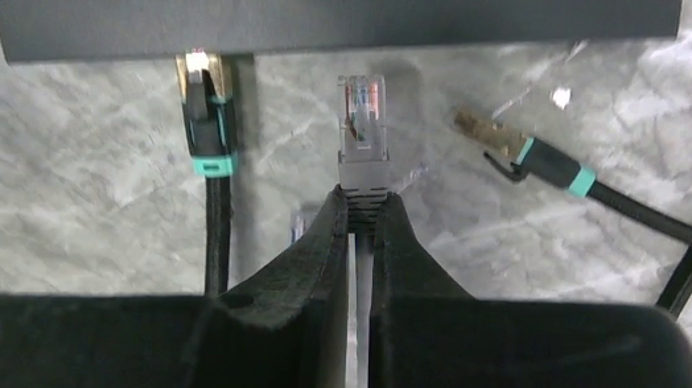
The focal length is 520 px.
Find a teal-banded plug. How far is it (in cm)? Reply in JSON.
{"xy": [205, 74], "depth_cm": 13.1}
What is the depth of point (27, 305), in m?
0.03
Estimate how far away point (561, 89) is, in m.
0.15
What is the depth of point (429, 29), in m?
0.12
